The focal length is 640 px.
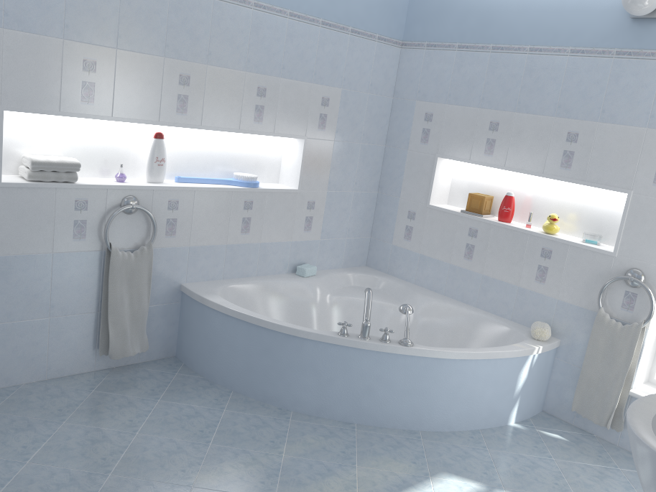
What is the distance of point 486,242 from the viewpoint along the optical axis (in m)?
3.95

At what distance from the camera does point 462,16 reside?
401 cm

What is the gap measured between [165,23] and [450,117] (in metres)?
1.86

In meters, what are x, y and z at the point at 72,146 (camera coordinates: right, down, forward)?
(-1.29, -0.50, 3.21)

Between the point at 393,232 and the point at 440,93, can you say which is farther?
the point at 393,232

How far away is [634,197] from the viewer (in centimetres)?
330

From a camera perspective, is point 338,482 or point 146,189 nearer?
point 338,482

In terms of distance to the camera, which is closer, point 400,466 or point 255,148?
point 400,466

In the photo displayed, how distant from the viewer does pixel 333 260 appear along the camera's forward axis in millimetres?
4448

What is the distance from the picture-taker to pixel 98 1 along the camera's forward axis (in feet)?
9.64

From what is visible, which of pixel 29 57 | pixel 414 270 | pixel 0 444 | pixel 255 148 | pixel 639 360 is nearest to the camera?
pixel 0 444

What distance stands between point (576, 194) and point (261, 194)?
6.10 ft

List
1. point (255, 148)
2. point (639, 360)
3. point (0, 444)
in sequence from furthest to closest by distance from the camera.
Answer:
point (255, 148) → point (639, 360) → point (0, 444)

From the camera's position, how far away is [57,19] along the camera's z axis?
112 inches

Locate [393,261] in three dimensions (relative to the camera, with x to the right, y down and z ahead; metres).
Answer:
(0.46, 0.11, 4.51)

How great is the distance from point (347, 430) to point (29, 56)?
2.27 metres

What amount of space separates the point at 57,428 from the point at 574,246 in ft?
9.15

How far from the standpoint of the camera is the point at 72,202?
309 centimetres

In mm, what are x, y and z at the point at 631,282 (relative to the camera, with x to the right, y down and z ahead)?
(1575, 191, 3312)

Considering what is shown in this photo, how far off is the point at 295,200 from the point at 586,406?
6.82 feet

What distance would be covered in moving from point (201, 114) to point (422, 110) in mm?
1559

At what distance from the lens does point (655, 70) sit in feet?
10.5

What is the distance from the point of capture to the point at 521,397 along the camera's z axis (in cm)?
349
